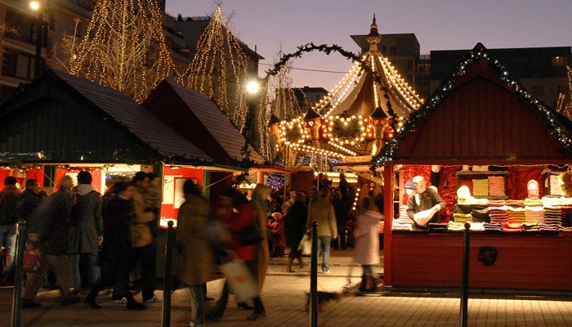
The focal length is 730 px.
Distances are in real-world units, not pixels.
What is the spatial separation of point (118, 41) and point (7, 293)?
64.5 ft

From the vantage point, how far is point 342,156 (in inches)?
998

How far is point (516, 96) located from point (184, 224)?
7.15 meters

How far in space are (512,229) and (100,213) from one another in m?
7.15

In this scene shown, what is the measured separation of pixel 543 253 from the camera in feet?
41.9

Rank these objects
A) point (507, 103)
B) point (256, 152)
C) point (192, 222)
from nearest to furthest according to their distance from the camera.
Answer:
1. point (192, 222)
2. point (507, 103)
3. point (256, 152)

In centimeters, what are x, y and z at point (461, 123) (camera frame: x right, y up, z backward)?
(316, 72, -1320)

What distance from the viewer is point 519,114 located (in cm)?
1298

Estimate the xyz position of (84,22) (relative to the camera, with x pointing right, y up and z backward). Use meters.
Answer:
(-13.70, 9.59, -49.75)

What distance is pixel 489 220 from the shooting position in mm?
13570

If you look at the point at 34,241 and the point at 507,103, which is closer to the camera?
the point at 34,241

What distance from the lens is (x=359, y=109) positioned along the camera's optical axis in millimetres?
20891

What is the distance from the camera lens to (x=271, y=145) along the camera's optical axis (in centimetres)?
5469

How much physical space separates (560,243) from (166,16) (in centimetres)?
5576

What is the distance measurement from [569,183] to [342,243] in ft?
33.4

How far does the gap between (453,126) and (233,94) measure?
4206 cm

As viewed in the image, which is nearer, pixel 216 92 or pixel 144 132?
pixel 144 132

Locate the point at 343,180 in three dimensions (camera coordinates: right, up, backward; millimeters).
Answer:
(2089, -607, -26516)

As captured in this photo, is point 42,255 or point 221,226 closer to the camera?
point 221,226

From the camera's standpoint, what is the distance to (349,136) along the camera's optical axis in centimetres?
1808

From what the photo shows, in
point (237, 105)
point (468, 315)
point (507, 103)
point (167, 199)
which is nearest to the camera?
point (468, 315)

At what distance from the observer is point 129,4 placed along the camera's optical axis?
31109mm

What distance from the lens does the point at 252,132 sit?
2241 centimetres
